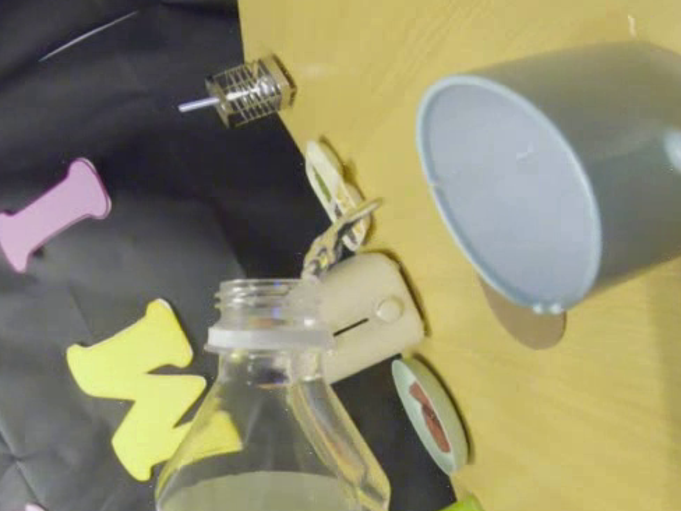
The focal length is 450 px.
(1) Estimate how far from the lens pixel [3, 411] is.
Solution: That's 0.715 m.
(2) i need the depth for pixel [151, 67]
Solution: Estimated at 0.787 m.
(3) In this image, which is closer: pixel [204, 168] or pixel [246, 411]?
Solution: Going with pixel [246, 411].
